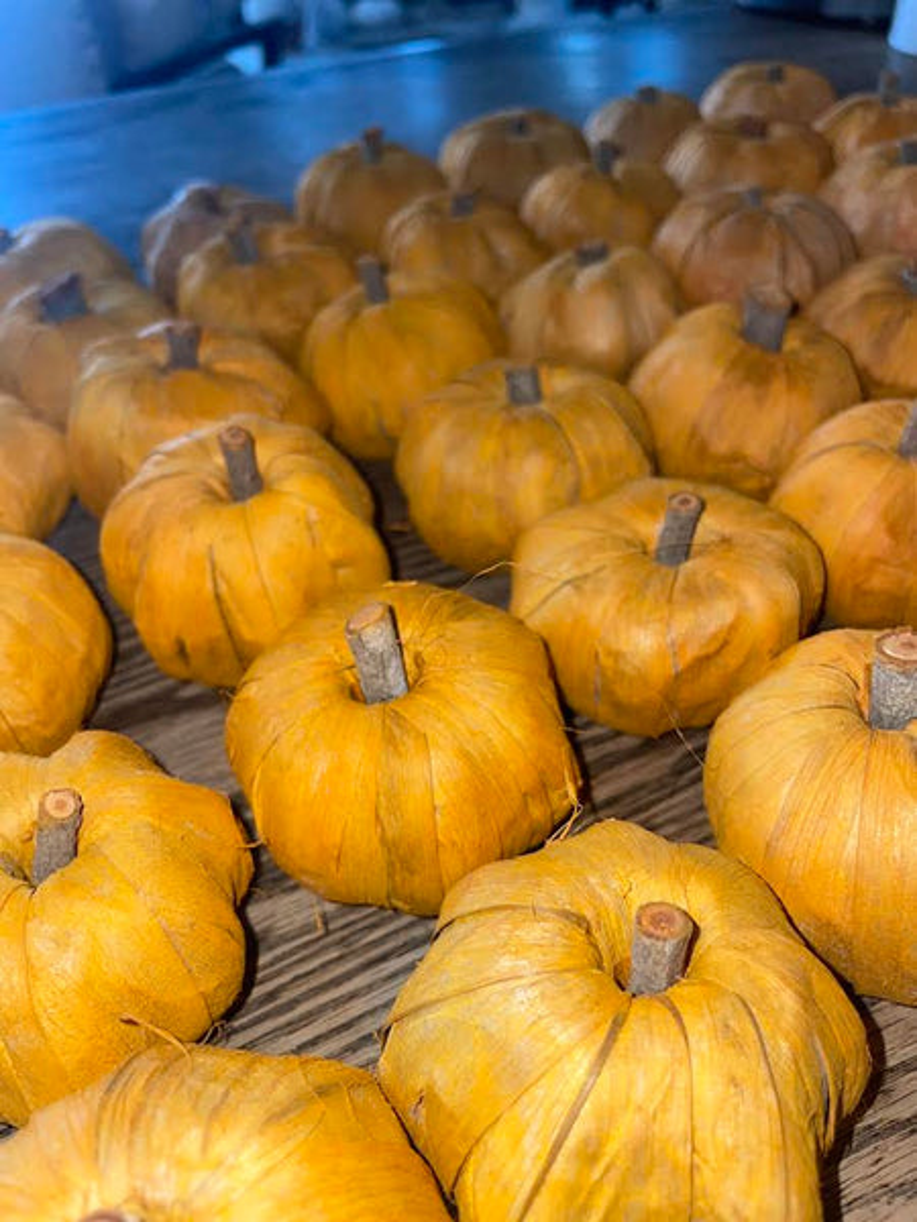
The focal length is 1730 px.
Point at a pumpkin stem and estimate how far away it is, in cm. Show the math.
Pixel: (378, 652)
Endpoints: (367, 603), (386, 699)
Span in the image = √((386 − 367)² + (699 − 603)²) = 98 px
Actual span ≈ 2.4 cm
Depth = focal length × actual span ÷ span in the image = 1730 × 2.4 ÷ 98 = 42.4 cm
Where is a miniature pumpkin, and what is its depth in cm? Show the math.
Pixel: (402, 746)
Endpoints: (239, 779), (557, 713)
Span in the image = √((557 − 239)² + (779 − 713)²) = 325 px
Actual span ≈ 8.2 cm
Depth = focal length × actual span ÷ span in the image = 1730 × 8.2 ÷ 325 = 43.6 cm
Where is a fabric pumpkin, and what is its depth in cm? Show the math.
Pixel: (616, 1051)
Endpoints: (392, 1011), (865, 1072)
Span in the image = √((865 − 392)² + (1072 − 1011)²) = 477 px
Actual span ≈ 9.9 cm
Depth = focal length × actual span ÷ span in the image = 1730 × 9.9 ÷ 477 = 35.9 cm
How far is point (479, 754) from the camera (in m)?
0.432
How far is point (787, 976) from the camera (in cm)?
36.7
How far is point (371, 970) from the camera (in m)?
0.446
